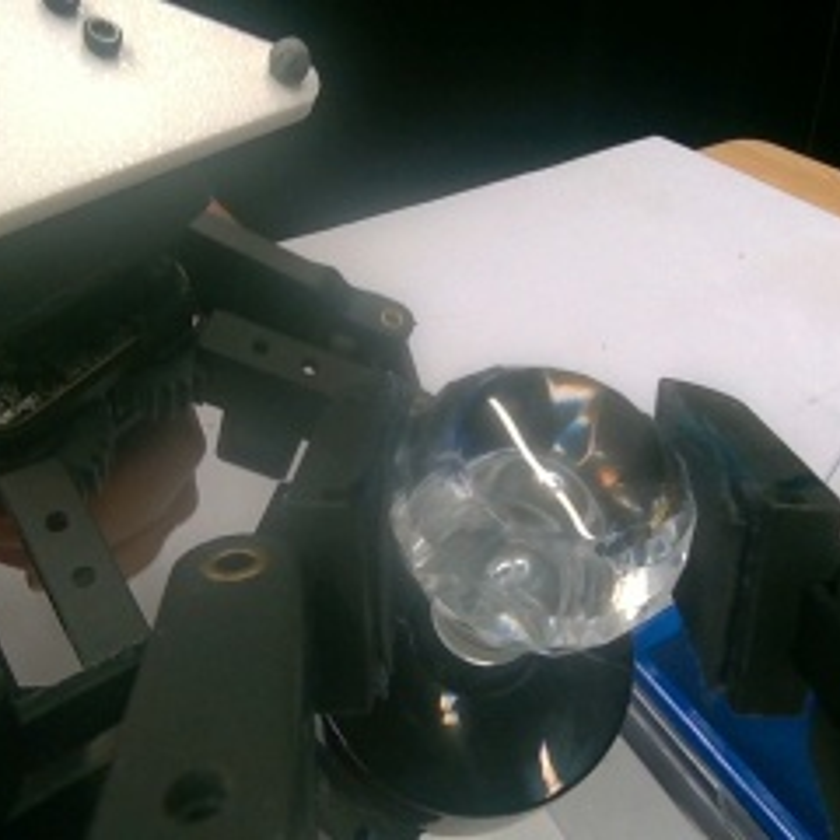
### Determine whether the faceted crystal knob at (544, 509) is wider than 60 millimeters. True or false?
false

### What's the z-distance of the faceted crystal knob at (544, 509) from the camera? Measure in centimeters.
About 8.9 centimeters from the camera.

